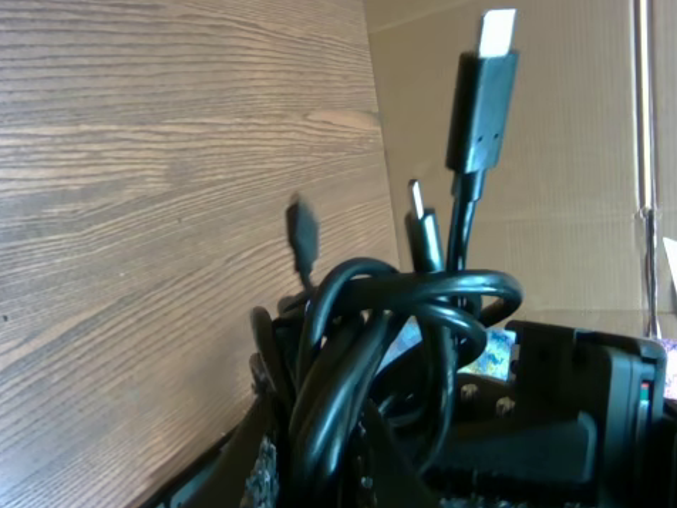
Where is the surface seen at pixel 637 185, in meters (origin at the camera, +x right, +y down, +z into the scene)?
(0.473, -0.108, 0.741)

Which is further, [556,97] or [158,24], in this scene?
[556,97]

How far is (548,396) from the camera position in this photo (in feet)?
0.581

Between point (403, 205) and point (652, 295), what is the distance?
1.492ft

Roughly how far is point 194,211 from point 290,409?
18.32 inches

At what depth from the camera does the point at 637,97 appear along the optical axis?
710 mm

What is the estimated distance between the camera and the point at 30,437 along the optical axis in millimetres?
366

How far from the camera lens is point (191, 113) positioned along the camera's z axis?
1.692 feet

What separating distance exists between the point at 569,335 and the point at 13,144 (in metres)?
0.411

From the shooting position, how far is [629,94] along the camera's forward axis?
71.4 cm

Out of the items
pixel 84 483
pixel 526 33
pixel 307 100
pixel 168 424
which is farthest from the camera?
pixel 526 33

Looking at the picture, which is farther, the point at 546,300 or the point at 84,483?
the point at 546,300

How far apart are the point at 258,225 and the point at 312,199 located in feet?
0.440

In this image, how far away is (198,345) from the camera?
518mm

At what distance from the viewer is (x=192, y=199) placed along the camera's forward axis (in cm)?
51.7

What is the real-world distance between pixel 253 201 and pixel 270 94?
0.156 m

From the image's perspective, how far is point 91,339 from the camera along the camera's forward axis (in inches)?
16.25

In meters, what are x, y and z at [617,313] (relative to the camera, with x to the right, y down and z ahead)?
(0.481, 0.103, 0.808)

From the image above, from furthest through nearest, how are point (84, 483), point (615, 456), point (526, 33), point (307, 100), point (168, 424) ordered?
point (526, 33)
point (307, 100)
point (168, 424)
point (84, 483)
point (615, 456)

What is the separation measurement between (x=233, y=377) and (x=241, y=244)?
165mm

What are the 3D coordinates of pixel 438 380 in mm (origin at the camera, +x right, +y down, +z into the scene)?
(25, 32, 116)

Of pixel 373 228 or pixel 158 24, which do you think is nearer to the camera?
pixel 158 24

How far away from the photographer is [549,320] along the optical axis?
87.0cm
